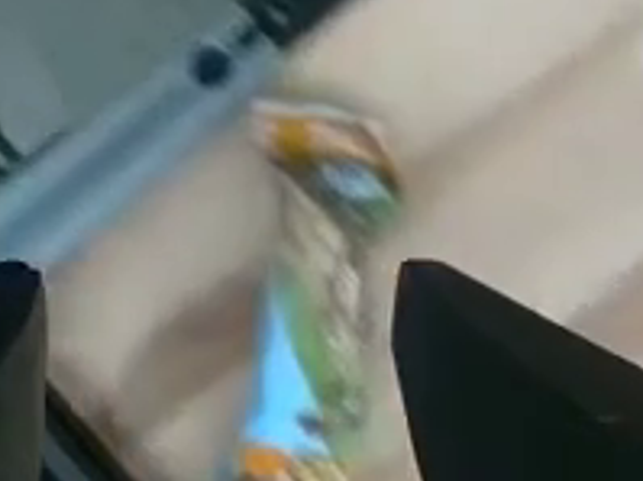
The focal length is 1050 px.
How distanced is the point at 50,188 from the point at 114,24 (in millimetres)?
884

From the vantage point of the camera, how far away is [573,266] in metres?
0.280

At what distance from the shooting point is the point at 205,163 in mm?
275

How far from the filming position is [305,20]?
26.8cm

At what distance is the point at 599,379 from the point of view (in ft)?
0.279

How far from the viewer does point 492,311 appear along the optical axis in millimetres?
98

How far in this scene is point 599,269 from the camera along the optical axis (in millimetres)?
281

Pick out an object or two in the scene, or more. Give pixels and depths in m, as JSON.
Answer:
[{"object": "loose bar", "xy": [298, 350], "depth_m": 0.263}]

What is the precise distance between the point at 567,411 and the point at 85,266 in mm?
218

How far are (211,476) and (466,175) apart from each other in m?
0.105

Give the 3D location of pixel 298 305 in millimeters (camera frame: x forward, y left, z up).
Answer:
(260, 6, -15)

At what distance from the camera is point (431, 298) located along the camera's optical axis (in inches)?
3.97

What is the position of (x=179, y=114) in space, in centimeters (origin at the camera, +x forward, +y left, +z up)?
(25.4, 3.5, 3.1)

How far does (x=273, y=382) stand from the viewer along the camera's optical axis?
266 millimetres
